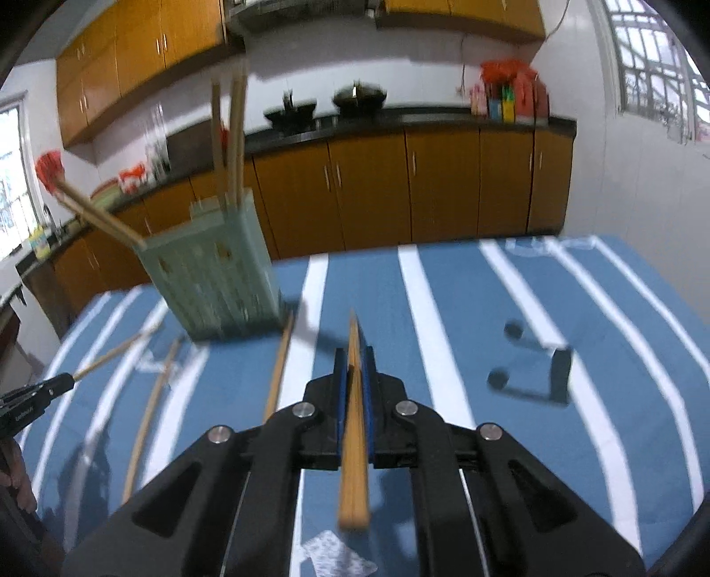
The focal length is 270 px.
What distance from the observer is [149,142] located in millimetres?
1421

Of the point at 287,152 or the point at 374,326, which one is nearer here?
the point at 374,326

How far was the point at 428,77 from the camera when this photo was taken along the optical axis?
1.374 m

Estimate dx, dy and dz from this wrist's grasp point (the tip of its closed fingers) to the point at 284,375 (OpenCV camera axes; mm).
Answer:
(-66, 45, 114)

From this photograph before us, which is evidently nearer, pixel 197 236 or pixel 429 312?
pixel 197 236

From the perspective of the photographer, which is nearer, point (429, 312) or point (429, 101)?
point (429, 312)

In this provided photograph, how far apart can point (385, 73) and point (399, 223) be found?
1054 millimetres

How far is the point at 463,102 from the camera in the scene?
1.469m

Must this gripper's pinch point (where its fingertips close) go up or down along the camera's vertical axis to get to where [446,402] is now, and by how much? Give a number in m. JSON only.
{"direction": "down", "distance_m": 0.055}

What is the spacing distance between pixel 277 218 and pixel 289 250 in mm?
206

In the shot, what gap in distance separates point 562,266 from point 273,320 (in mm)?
407

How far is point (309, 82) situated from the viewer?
54.10 inches

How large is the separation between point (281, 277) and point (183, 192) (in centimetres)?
126.3

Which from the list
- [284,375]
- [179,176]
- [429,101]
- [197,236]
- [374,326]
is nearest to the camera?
[197,236]

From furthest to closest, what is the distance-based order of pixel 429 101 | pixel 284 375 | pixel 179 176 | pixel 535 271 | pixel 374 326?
1. pixel 429 101
2. pixel 179 176
3. pixel 535 271
4. pixel 374 326
5. pixel 284 375

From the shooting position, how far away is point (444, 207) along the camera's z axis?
54.66 inches

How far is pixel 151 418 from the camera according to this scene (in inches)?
7.95

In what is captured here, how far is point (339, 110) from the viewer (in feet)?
4.283

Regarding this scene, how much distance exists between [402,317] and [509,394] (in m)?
0.138

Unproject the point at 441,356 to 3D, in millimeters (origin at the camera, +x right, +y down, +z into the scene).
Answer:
(81, 62, 238)

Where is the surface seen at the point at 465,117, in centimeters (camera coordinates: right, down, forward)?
(67.5, -103.8, 130.6)

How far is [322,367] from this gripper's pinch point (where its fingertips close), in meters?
0.126

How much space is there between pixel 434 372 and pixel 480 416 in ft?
0.195

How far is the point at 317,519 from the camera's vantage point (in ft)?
0.440

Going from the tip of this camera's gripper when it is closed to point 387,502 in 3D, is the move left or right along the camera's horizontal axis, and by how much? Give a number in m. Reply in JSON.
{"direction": "right", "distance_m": 0.021}

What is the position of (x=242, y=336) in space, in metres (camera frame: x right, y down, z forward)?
(-0.127, 0.053, 0.290)

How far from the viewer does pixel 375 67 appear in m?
1.333
